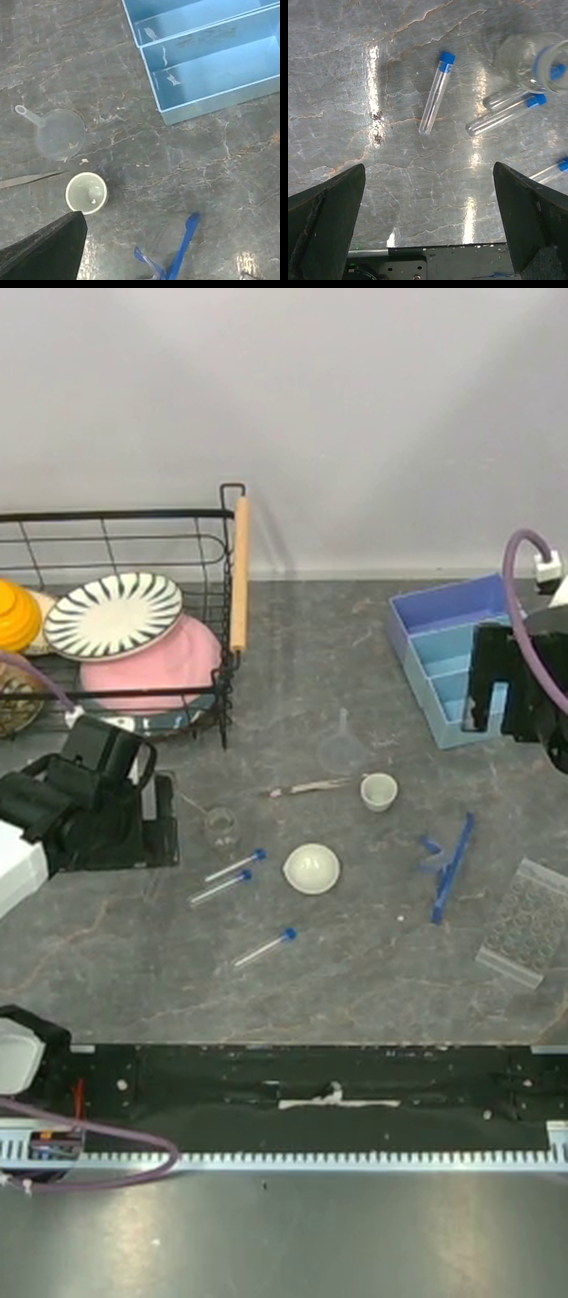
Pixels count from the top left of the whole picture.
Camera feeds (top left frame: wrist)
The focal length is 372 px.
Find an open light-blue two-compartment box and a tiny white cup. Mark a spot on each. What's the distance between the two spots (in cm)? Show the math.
Open light-blue two-compartment box: pixel (214, 30), depth ≈ 39.8 cm
Tiny white cup: pixel (86, 192), depth ≈ 41.7 cm
Difference in the image plane ≈ 22.6 cm
Depth difference = 41.7 - 39.8 = 1.9 cm
Distance = sqrt(difference in the image plane^2 + depth difference^2) = sqrt(22.6^2 + 1.9^2) = 22.7 cm
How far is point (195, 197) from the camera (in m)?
0.431
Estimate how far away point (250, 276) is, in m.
0.416
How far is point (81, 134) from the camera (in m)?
0.447
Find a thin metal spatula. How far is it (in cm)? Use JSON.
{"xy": [15, 183], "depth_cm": 44.0}
